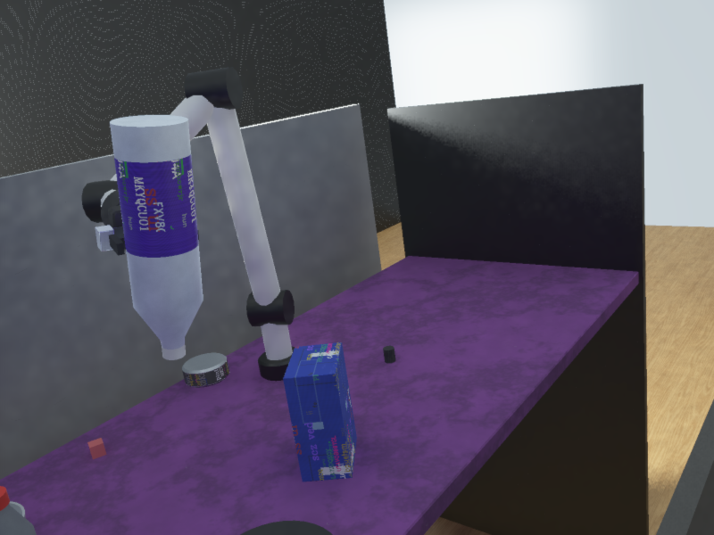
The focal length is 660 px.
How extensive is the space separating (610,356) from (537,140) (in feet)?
1.803

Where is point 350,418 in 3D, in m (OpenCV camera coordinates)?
(-0.009, 0.214, 0.928)

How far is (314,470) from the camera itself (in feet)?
2.891

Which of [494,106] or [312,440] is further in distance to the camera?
[494,106]

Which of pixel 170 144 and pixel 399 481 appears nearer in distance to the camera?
pixel 170 144

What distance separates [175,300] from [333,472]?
31.1 cm

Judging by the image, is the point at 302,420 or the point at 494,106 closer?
the point at 302,420

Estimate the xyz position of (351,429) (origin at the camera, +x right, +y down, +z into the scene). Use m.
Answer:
(-0.008, 0.228, 0.925)

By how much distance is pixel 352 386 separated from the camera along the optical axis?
113.8 centimetres

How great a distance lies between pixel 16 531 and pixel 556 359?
838 millimetres

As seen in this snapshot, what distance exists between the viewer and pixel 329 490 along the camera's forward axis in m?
0.862

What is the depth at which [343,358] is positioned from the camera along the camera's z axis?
3.035ft

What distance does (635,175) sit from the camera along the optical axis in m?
1.424

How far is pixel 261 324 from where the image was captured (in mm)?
1187

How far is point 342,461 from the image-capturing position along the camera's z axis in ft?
2.869

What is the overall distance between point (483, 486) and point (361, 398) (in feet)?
3.415

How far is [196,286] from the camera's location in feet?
2.726

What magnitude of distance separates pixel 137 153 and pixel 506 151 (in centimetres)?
105.4

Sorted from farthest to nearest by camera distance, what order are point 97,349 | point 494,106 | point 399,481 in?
point 494,106
point 97,349
point 399,481

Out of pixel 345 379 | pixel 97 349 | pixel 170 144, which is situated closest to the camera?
pixel 170 144

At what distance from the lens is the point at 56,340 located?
1.180 meters

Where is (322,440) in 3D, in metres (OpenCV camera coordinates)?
(-0.045, 0.228, 0.867)

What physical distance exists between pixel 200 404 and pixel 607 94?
1047 mm
